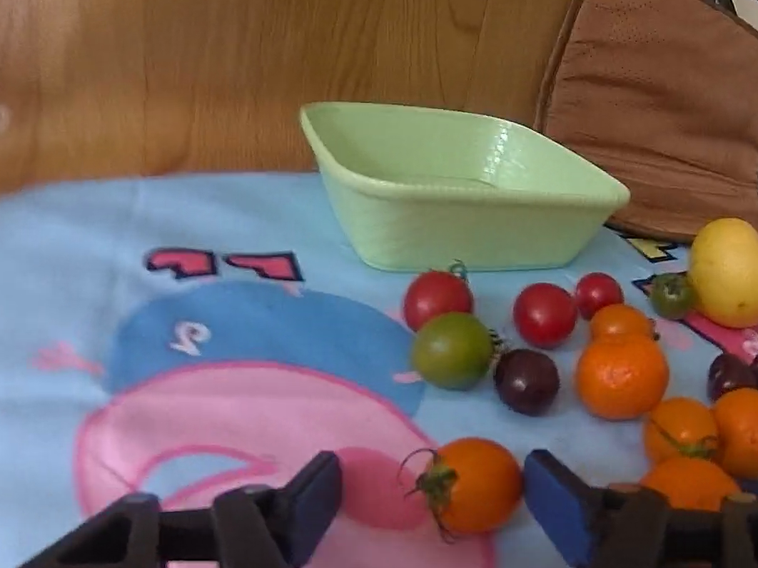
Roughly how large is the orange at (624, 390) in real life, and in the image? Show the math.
Real size ≈ 3.2 cm
Endpoints: (615, 339), (630, 418)
Size in pixels = √((630 − 615)² + (418 − 339)²) = 80 px
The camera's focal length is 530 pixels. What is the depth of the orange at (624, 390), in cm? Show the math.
Depth = focal length × real size ÷ size in pixels = 530 × 3.2 ÷ 80 = 21.2 cm
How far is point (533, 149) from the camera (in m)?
0.366
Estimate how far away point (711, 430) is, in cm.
17.5
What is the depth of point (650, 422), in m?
0.186
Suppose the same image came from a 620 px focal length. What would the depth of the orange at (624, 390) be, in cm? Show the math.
Depth = focal length × real size ÷ size in pixels = 620 × 3.2 ÷ 80 = 24.8 cm
